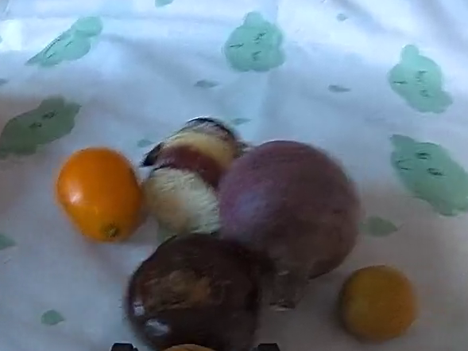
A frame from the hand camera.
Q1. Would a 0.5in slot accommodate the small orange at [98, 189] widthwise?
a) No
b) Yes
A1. a)

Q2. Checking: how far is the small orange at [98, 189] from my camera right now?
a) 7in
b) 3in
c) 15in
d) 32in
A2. a)

